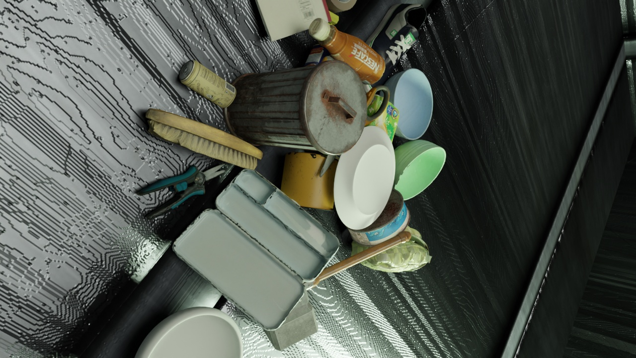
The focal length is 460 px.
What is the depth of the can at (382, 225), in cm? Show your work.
Edges: (352, 240), (402, 196)
Actual size across the view: about 13.5 cm
Size in pixels = sqrt((402 - 352)^2 + (240 - 196)^2) = 67 px
Distance = focal length * actual size / size in pixels = 460 * 13.5 / 67 = 92.7 cm
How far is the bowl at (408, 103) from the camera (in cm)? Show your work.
Edges: (404, 70), (419, 138)
Actual size across the view: about 15.2 cm
Size in pixels = sqrt((419 - 404)^2 + (138 - 70)^2) = 70 px
Distance = focal length * actual size / size in pixels = 460 * 15.2 / 70 = 99.9 cm
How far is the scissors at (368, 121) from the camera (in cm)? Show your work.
Edges: (377, 86), (321, 176)
Actual size across the view: about 18.5 cm
Size in pixels = sqrt((377 - 321)^2 + (176 - 86)^2) = 106 px
Distance = focal length * actual size / size in pixels = 460 * 18.5 / 106 = 80.3 cm
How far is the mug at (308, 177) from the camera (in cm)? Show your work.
Edges: (308, 152), (308, 207)
Actual size across the view: about 9.8 cm
Size in pixels = 207 - 152 = 55 px
Distance = focal length * actual size / size in pixels = 460 * 9.8 / 55 = 82.0 cm
